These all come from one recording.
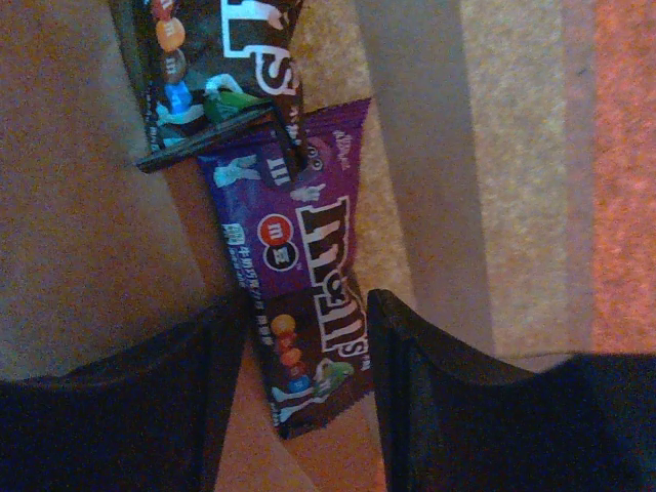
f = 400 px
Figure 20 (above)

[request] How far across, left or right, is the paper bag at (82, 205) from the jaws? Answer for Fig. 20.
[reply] Left 5.4 cm.
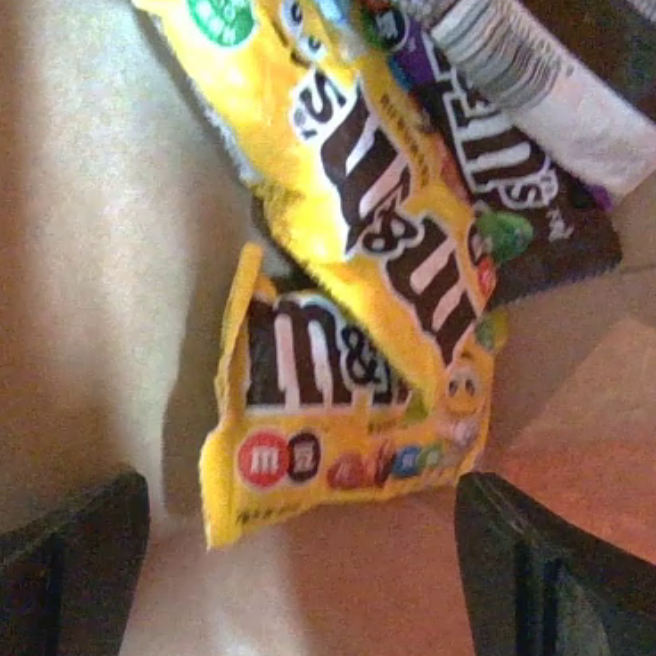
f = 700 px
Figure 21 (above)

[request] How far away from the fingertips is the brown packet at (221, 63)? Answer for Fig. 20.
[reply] About 8.2 cm.
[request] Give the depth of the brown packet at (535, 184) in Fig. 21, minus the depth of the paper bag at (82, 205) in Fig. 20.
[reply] 8.6 cm.
